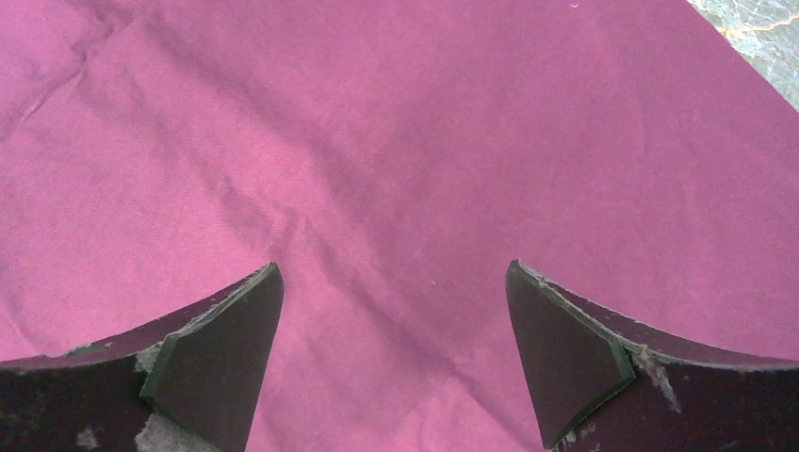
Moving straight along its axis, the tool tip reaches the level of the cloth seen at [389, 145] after 13 centimetres.
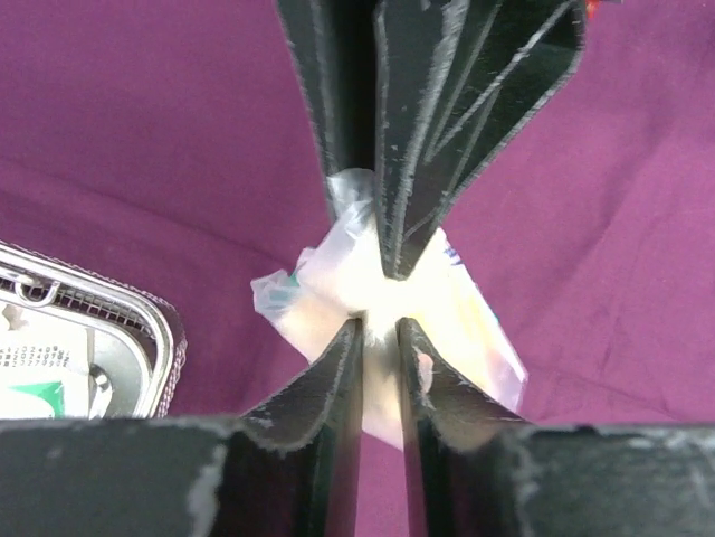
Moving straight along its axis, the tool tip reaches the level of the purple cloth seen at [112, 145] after 14 centimetres.
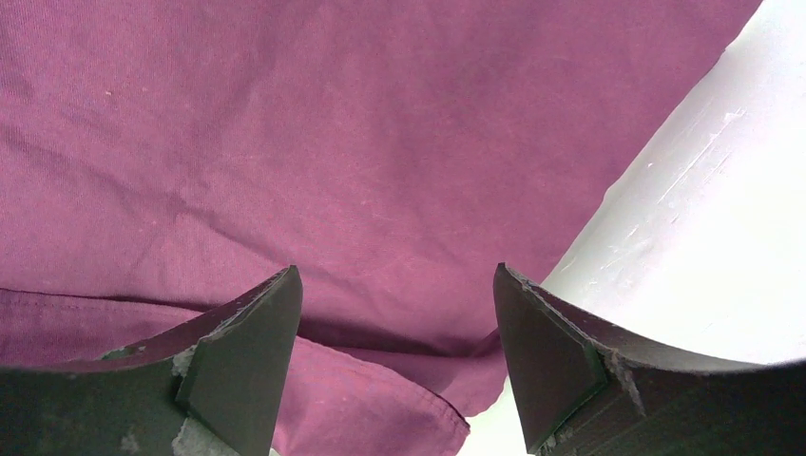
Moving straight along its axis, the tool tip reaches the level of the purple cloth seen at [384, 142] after 10 centimetres.
